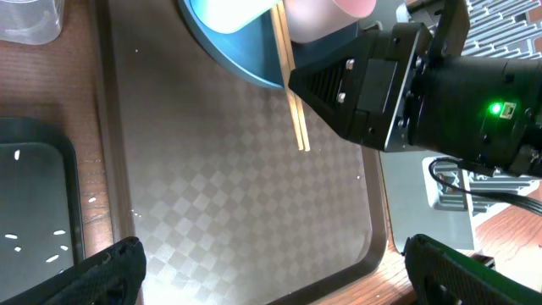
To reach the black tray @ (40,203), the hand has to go left.
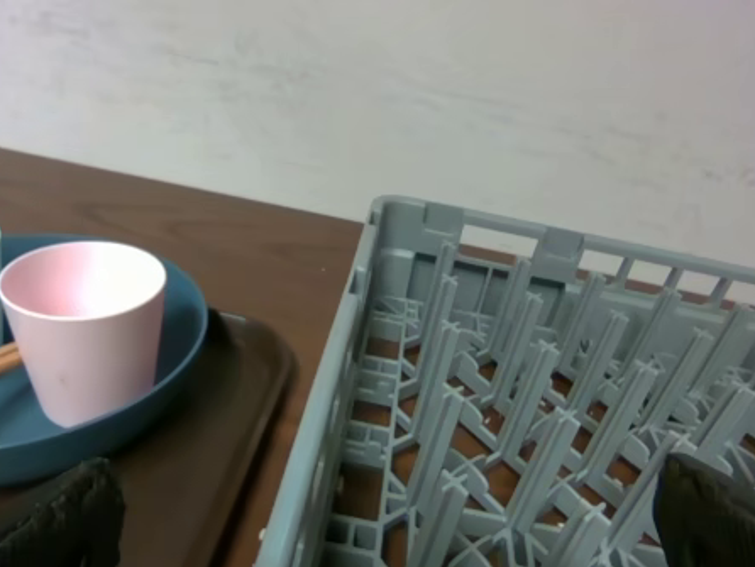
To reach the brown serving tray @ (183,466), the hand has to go left.
